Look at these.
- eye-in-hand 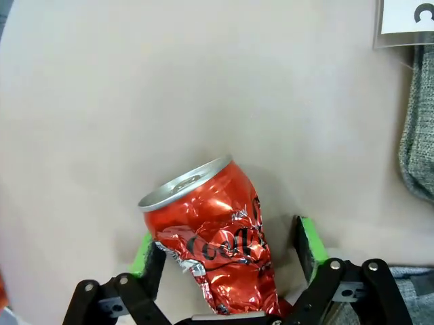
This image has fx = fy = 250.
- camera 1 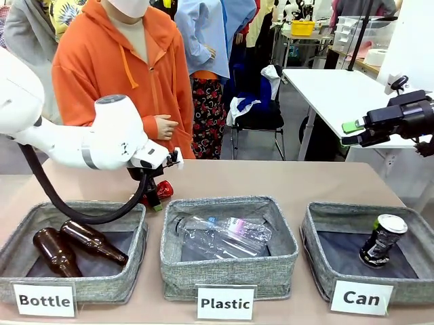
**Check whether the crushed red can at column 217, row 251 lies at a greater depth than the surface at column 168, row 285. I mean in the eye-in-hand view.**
No.

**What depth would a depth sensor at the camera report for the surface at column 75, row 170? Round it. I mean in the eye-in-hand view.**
As far as I can tell, the surface at column 75, row 170 is 15 cm from the camera.

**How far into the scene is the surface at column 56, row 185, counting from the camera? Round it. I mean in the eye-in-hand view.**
The camera sees the surface at column 56, row 185 at a depth of 16 cm.

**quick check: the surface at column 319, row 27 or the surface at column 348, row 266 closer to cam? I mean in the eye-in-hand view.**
Comparing the surface at column 319, row 27 and the surface at column 348, row 266, the smaller distance from the camera belongs to the surface at column 348, row 266.

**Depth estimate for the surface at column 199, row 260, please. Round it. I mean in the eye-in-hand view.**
From the lens, the surface at column 199, row 260 is about 11 cm away.

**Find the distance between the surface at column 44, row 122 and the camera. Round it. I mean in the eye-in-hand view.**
The camera is separated from the surface at column 44, row 122 by 15 cm.

